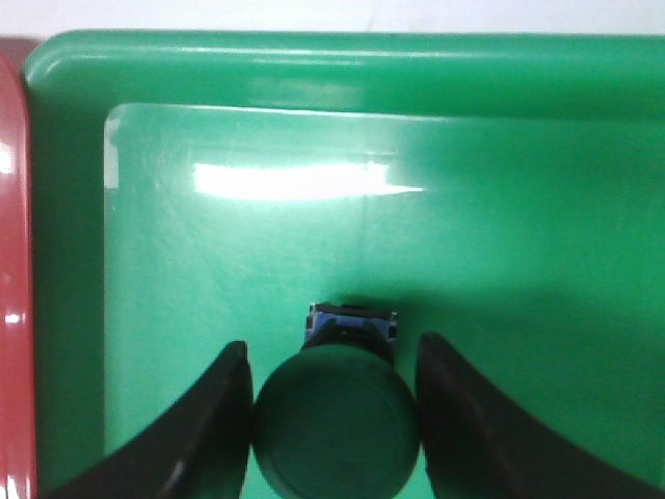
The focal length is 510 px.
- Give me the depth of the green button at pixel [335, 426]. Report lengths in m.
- 0.106 m
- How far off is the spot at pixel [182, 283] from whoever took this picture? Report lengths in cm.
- 20.1 cm
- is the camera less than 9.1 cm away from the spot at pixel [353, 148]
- No
